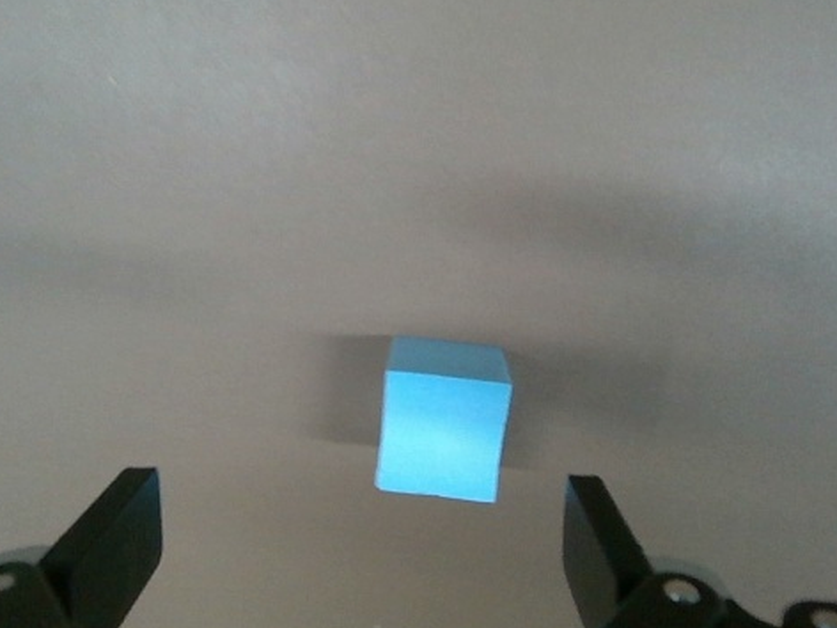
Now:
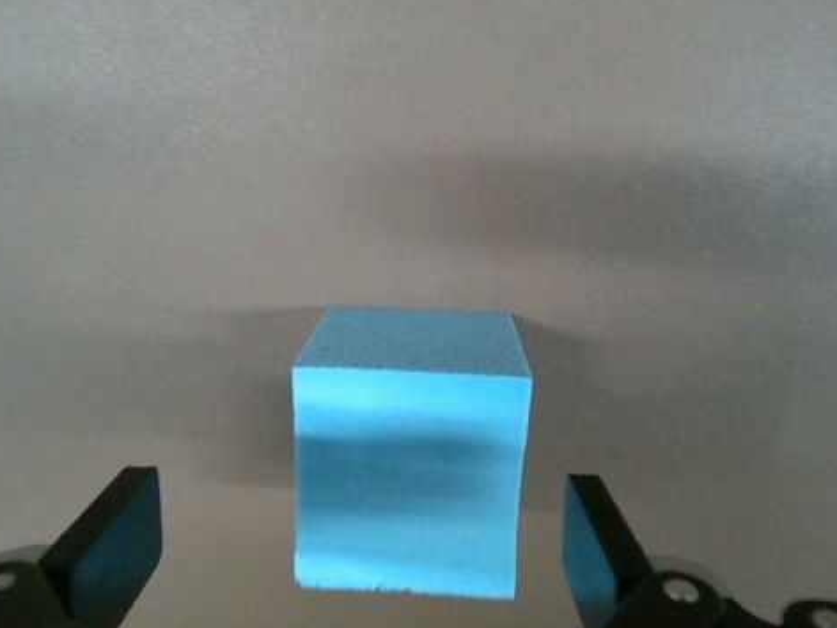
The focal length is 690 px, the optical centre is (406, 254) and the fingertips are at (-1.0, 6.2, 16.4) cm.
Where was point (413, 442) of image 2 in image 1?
[446, 415]
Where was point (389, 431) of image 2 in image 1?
[433, 411]
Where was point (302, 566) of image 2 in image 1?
[379, 480]
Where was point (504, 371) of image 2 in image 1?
[495, 381]
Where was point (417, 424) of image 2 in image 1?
[446, 407]
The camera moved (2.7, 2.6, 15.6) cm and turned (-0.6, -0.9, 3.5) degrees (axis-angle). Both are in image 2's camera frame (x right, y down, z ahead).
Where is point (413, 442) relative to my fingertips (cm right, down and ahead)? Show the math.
Same point in image 1: (446, 415)
Lens distortion: small
Without the rotation = (446, 415) rotated by (0.6, 0.9, -3.5) degrees = (466, 405)
Parallax in x = 466 - 413 = 53 px
Pixels from centre = 466 - 406 = 60 px
Depth = (focal length × move right - pixels from centre × move ahead) / parallax = (690 × 2.7 - 60 × 15.6) / 53 = (1863 - 936) / 53 = 927 / 53 = 17.5 cm
Right of the camera = (x - centre x) × depth / focal length = (413 - 406) × 17.5 / 690 = 0.2 cm
Down from the camera = (y - centre y) × depth / focal length = (442 - 254) × 17.5 / 690 = 4.8 cm
From the fingertips = (right, down, depth) - fingertips = (0.2, 4.8, 17.5) - (-1.0, 6.2, 16.4) = (1.2, -1.4, 1.1) cm
Between the fingers? maybe
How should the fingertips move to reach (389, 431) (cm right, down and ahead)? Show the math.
Same point in image 1: (433, 411)
Lens distortion: small
Without the rotation = (433, 411) rotated by (0.6, 0.9, -3.5) degrees = (453, 401)
Parallax in x = 453 - 389 = 64 px
Pixels from centre = 453 - 406 = 47 px
Depth = (focal length × move right - pixels from centre × move ahead) / parallax = (690 × 2.7 - 47 × 15.6) / 64 = (1863 - 733.2) / 64 = 1129.8 / 64 = 17.7 cm
Right of the camera = (x - centre x) × depth / focal length = (389 - 406) × 17.7 / 690 = -0.4 cm
Down from the camera = (y - centre y) × depth / focal length = (431 - 254) × 17.7 / 690 = 4.5 cm
From the fingertips = (right, down, depth) - fingertips = (-0.4, 4.5, 17.7) - (-1.0, 6.2, 16.4) = (0.6, -1.7, 1.3) cm
Between the fingers? maybe
